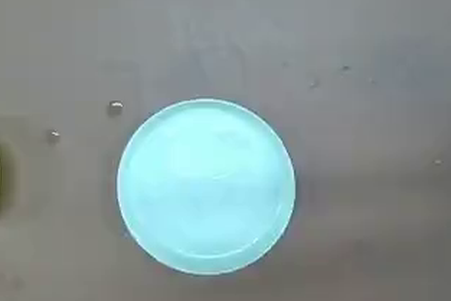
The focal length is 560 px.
The pale mint IKEA plate located at [205, 172] is approximately eighteen centimetres in width.
Looking through the camera, the pale mint IKEA plate located at [205, 172] is about fifty-nine centimetres away.
